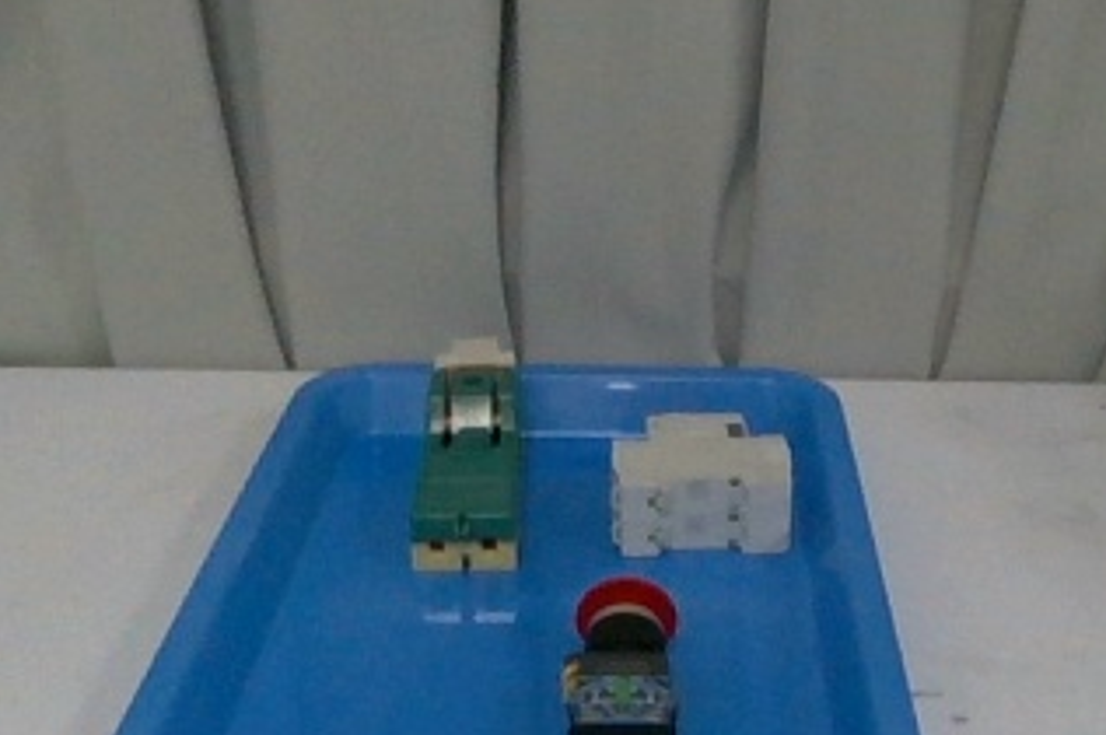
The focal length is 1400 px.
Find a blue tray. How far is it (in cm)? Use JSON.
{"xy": [369, 694], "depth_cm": 53.0}
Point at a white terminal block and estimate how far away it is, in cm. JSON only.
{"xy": [705, 484], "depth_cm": 59.5}
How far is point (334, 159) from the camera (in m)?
0.692
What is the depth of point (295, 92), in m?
0.672
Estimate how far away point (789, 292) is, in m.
0.724
